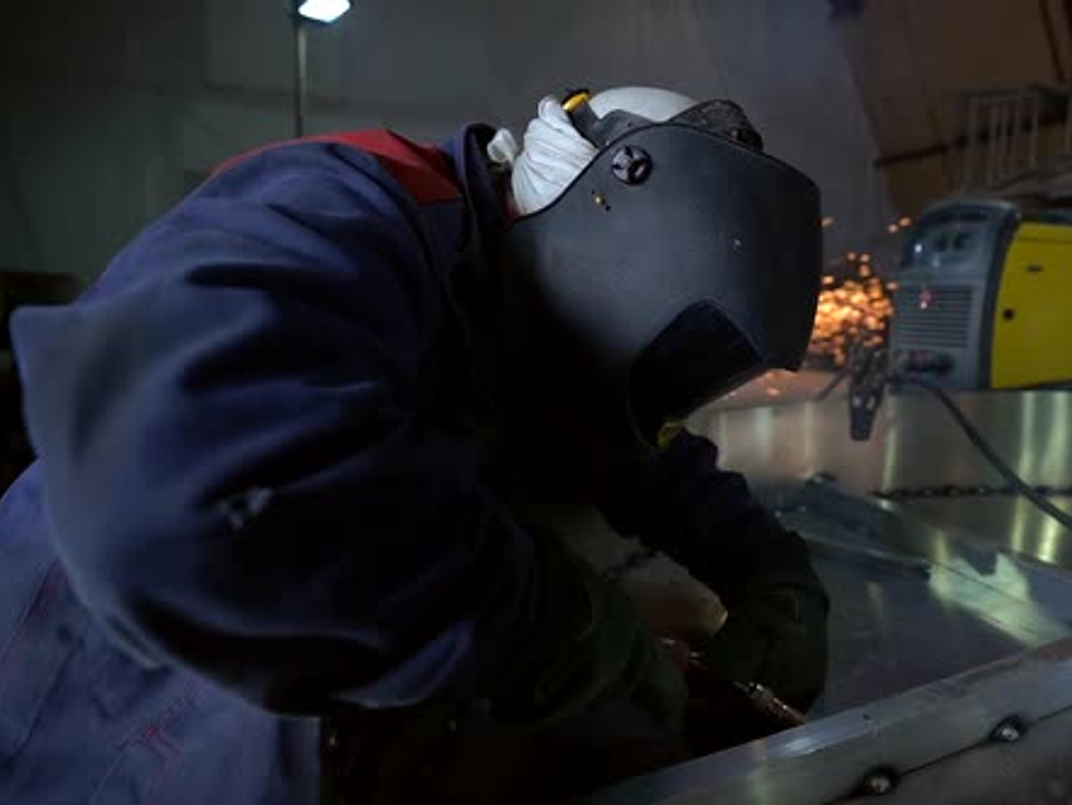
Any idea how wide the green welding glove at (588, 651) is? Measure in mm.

145 mm

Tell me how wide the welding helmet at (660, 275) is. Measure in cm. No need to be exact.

25 cm

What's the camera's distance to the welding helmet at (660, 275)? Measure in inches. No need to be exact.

30 in

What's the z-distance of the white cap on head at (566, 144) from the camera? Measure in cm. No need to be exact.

79 cm

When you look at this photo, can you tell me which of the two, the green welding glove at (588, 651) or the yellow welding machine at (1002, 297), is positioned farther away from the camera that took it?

The yellow welding machine

